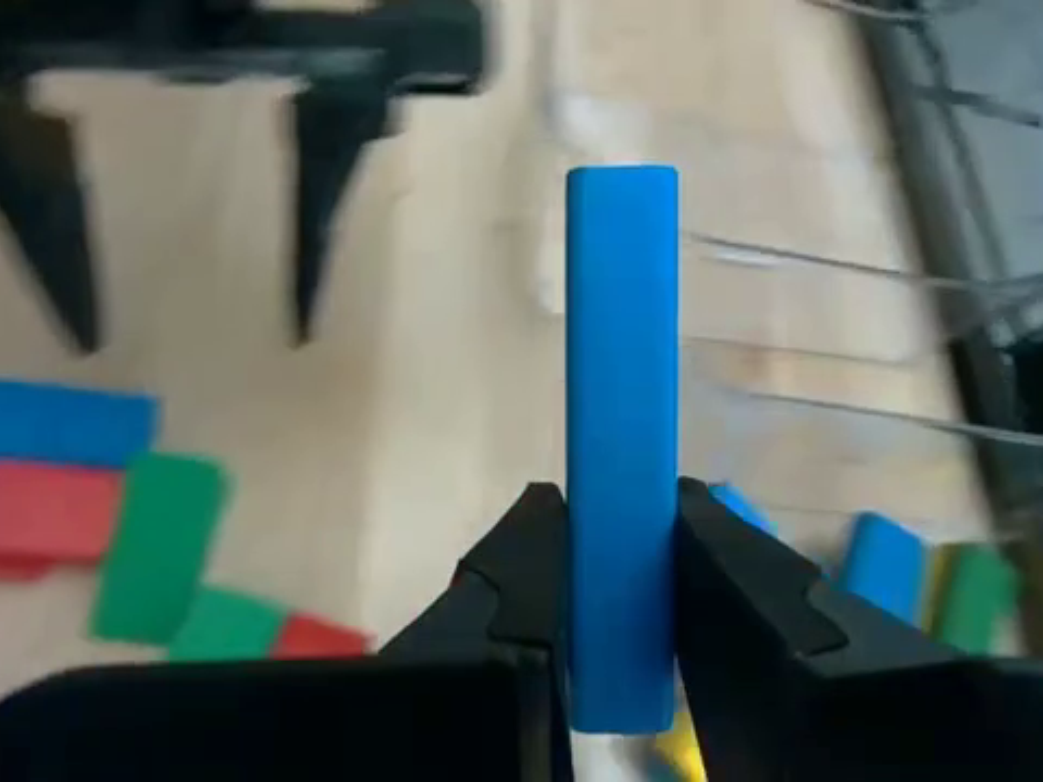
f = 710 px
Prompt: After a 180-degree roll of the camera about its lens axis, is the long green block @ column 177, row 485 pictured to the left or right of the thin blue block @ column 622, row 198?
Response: right

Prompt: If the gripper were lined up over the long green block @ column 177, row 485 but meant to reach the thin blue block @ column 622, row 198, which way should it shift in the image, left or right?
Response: right

